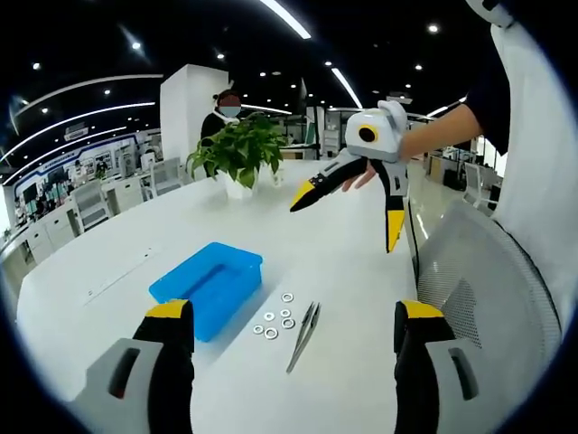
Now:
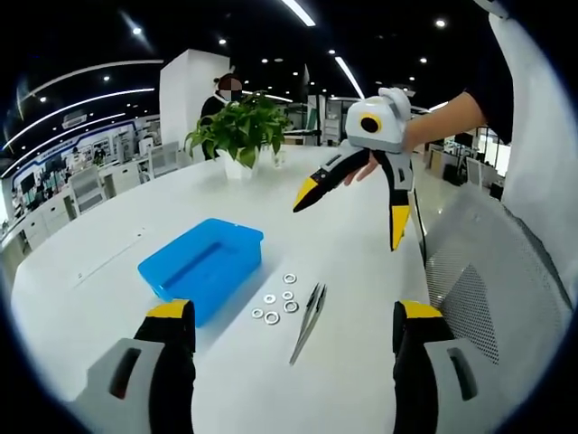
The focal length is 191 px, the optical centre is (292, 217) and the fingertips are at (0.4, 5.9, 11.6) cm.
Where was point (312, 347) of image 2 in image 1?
[308, 358]
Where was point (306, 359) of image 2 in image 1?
[302, 369]
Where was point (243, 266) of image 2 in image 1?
[244, 287]
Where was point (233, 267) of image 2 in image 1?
[235, 288]
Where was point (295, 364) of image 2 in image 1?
[292, 373]
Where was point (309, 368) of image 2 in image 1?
[306, 377]
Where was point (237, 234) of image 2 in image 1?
[238, 258]
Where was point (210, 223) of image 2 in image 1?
[214, 247]
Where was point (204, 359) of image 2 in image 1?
[211, 370]
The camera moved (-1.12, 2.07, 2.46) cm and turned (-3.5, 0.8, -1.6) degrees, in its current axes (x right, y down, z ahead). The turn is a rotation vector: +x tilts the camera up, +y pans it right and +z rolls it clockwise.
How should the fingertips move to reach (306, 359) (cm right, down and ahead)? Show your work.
Match in image 1: (302, 369)
Lens distortion: too large to triangulate
Depth by eye: about 15.7 cm
Right of the camera: about 1.4 cm
Down from the camera: about 14.6 cm
From the fingertips = (right, down, depth) - fingertips = (1.4, 14.6, 15.7) - (0.4, 5.9, 11.6) = (1.0, 8.7, 4.1) cm
Between the fingers? no
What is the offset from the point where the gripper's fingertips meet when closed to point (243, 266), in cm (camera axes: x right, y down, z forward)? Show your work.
Match in image 1: (244, 287)
Lens distortion: small
Without the rotation = (244, 287) rotated by (3.5, -0.8, 1.6) degrees = (240, 273)
Disparity in y = 273 - 266 = 7 px, too small to triangulate
Depth by eye: about 25.3 cm
Right of the camera: about -6.9 cm
Down from the camera: about 6.8 cm
From the fingertips = (right, down, depth) - fingertips = (-6.9, 6.8, 25.3) - (0.4, 5.9, 11.6) = (-7.3, 0.9, 13.7) cm
Between the fingers? no
